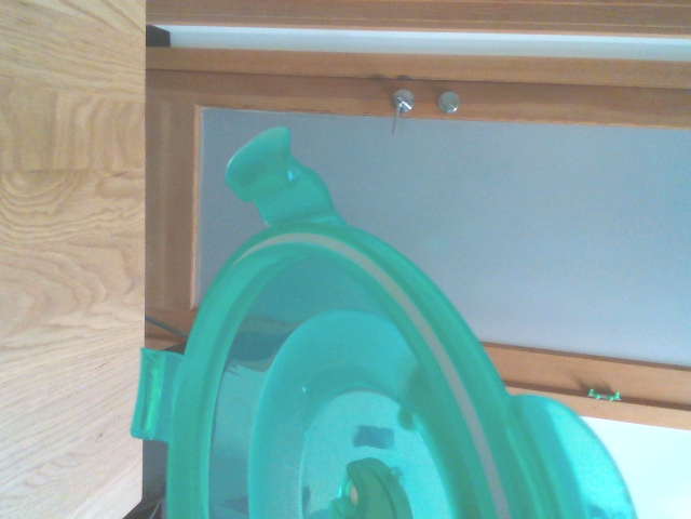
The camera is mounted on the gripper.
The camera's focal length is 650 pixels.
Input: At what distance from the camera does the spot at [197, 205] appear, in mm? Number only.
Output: 2216
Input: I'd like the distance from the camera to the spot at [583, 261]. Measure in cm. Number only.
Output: 196.1
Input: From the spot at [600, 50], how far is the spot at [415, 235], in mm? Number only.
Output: 733
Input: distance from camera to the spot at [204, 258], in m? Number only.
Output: 2.266
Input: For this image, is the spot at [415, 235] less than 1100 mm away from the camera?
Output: nope
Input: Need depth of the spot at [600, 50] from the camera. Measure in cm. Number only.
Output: 177.9
